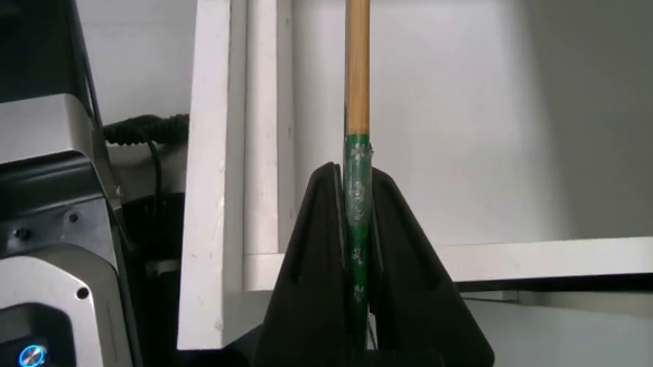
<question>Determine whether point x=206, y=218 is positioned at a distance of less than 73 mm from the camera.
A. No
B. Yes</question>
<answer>A</answer>
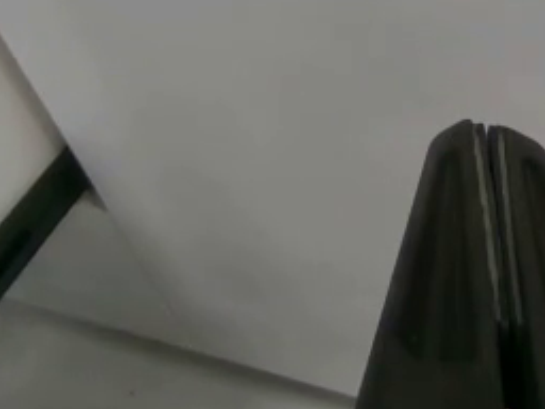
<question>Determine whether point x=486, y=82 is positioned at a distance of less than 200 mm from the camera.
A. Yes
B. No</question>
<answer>B</answer>
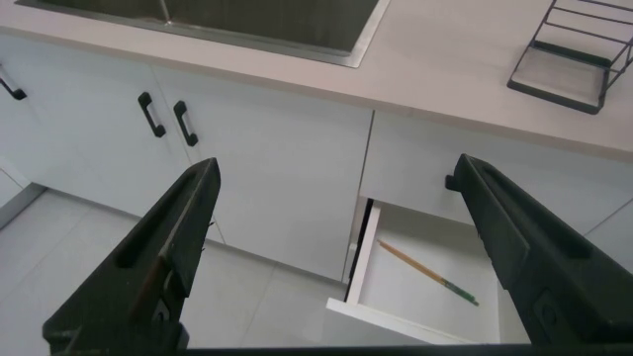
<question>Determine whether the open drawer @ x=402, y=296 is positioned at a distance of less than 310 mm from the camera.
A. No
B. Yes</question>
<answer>A</answer>
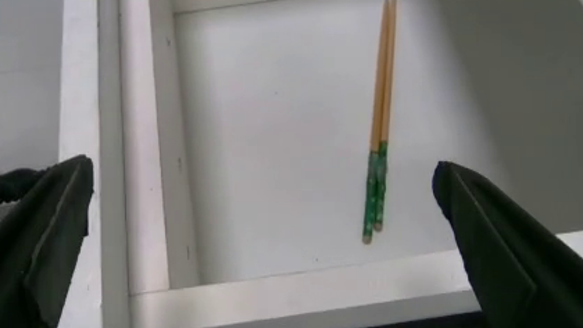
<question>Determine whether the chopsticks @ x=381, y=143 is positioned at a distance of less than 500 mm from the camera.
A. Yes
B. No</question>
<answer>A</answer>
